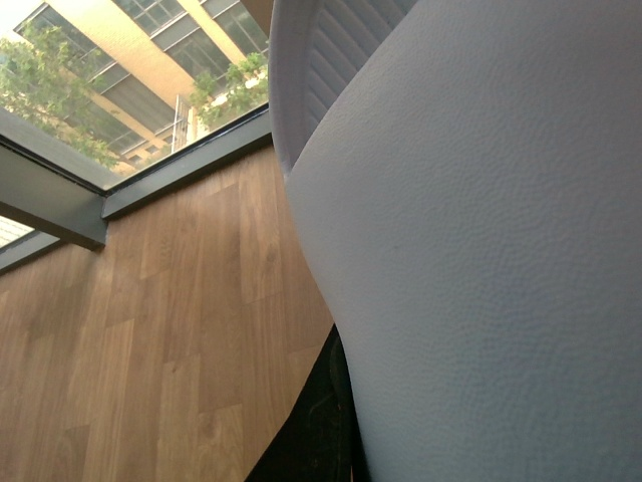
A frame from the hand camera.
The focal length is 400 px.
The point at (x=121, y=362) closer than 88 in to the lens?

Yes.

Give the depth of the point at (x=593, y=381) relative to the camera. Measure in inches.

Estimated at 2 in.

Estimate the camera's range to the point at (x=112, y=272). Measure in inches.

It's 43 in away.

So how far away from us is the point at (x=359, y=173) in this picture (inches)?

The point at (x=359, y=173) sits about 3 in away.

Are the camera and the pale sole located at (x=482, y=251) separated by more than 1.8 in?

Yes.

Say the depth of the point at (x=203, y=147). Measure in inches.

42 in or so.

Estimate how far the point at (x=121, y=362) lies from the pale sole located at (x=482, y=251) in the physical scene. Measure in inches.

~40 in

